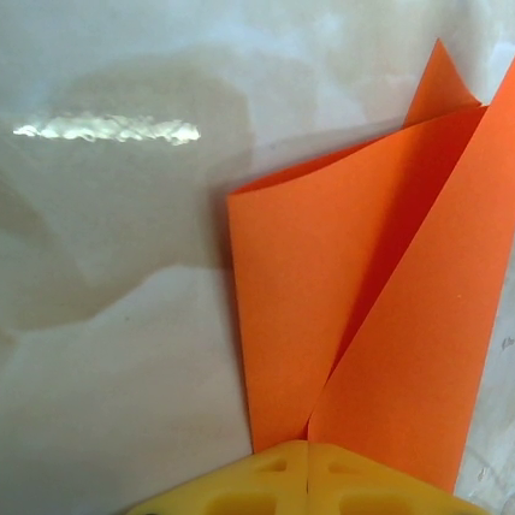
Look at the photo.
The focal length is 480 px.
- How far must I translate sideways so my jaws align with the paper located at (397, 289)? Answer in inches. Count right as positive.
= 0.7
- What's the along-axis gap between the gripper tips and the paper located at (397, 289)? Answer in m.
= 0.017
